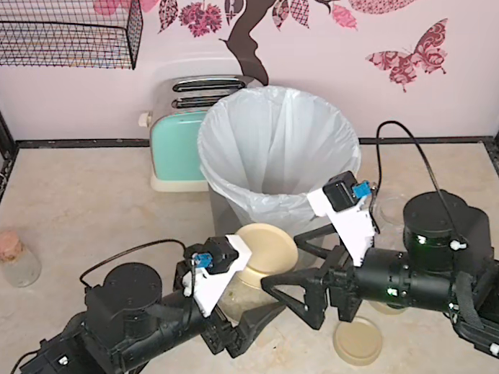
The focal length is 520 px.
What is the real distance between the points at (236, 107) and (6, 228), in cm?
54.7
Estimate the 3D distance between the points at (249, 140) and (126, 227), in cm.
32.6
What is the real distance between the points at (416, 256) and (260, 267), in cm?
17.7
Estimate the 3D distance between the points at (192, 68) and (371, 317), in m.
0.63
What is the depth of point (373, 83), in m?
1.17
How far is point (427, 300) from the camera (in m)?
0.52
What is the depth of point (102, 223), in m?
1.09
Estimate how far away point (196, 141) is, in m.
0.85
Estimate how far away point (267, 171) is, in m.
1.02
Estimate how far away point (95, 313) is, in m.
0.49
